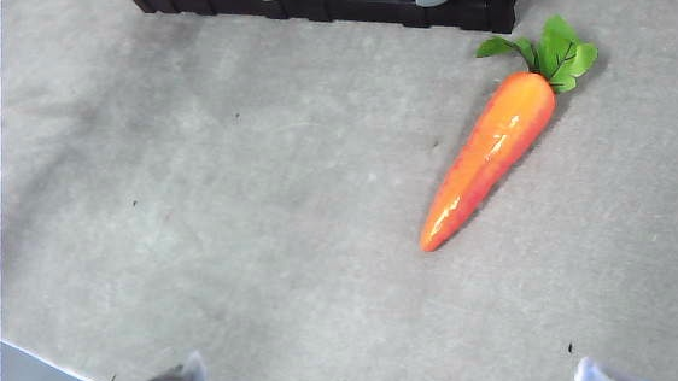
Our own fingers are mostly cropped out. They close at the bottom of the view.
**Question:** Which would be closer to the fingertips, the black plate rack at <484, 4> or the carrot at <521, 106>?
**Answer:** the carrot

